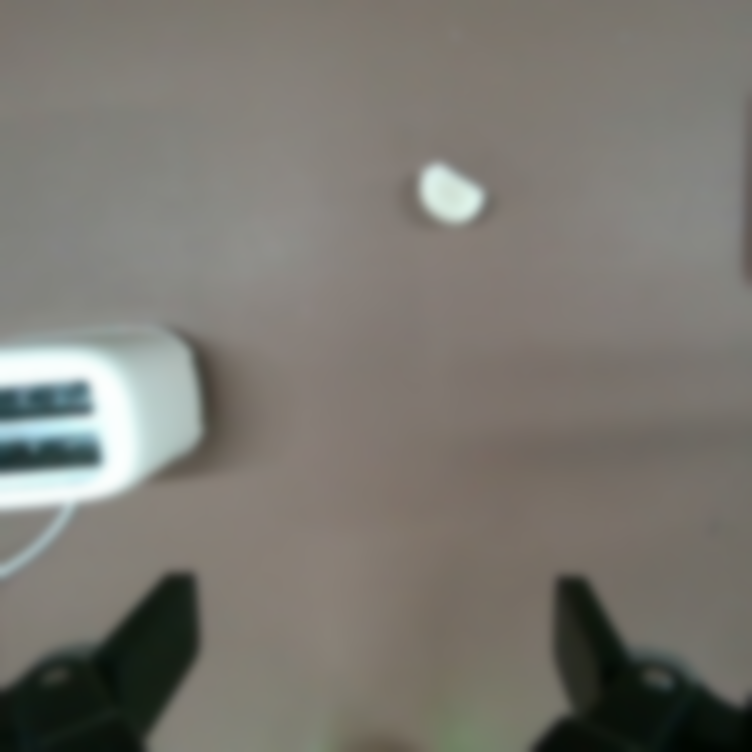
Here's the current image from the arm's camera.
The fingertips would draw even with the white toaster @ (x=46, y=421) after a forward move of 13 inches.
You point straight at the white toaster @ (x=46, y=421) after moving 11 inches left and 0 inches up.
